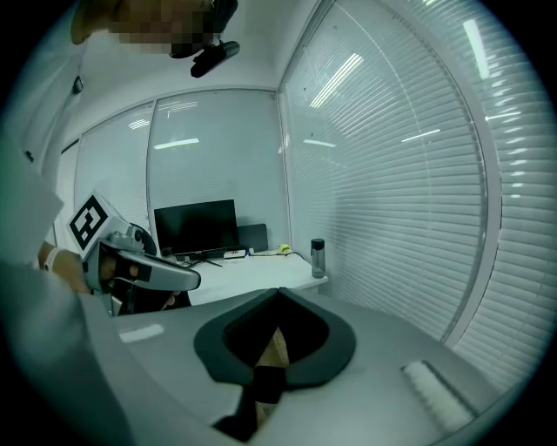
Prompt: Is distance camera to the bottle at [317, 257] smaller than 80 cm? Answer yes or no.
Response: Yes.

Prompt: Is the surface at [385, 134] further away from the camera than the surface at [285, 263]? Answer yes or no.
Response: No.

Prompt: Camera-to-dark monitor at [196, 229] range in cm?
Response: 84.0

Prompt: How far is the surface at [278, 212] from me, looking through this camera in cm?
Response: 115.6

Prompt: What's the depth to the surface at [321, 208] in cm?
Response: 77.1

